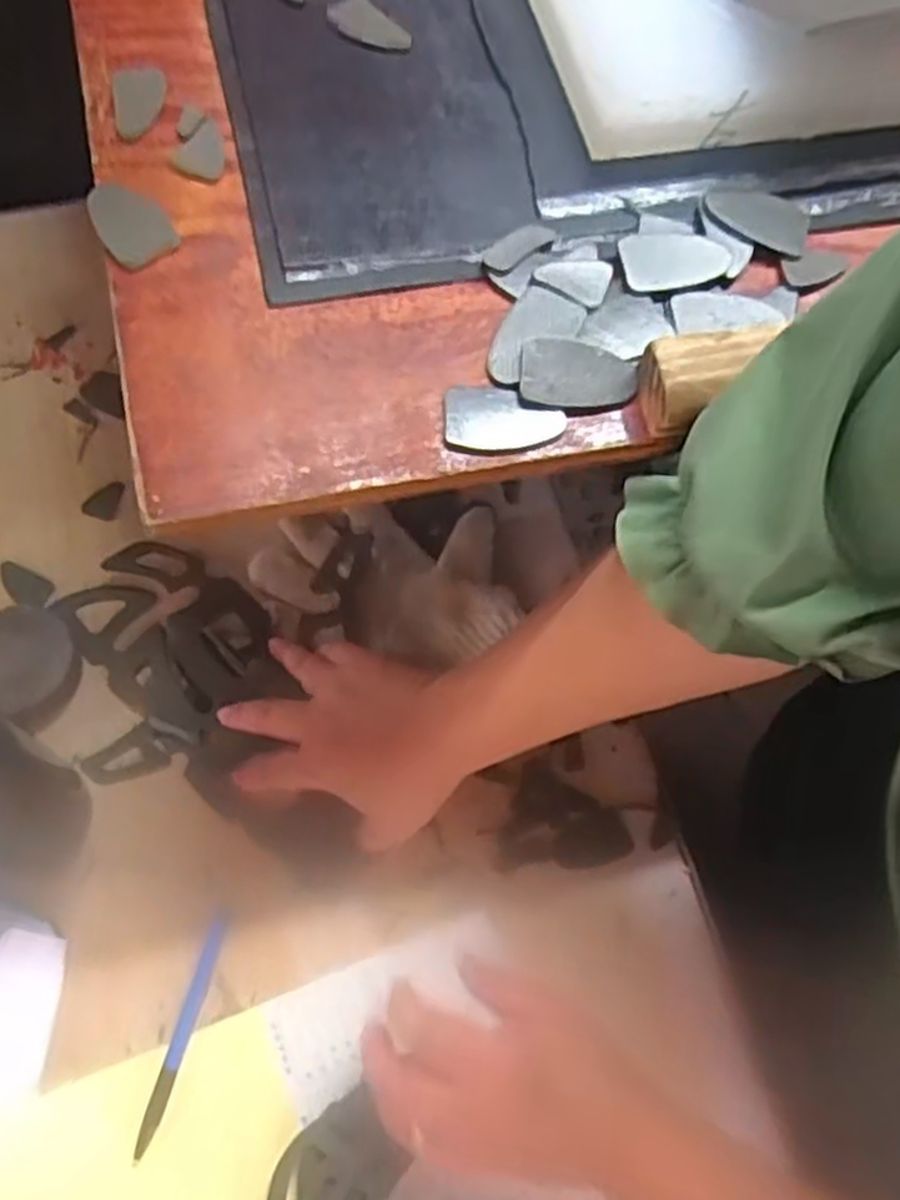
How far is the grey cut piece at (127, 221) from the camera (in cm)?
37.2
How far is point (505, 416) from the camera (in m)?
0.346
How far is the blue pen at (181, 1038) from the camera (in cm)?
48.8
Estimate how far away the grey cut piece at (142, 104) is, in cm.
40.1
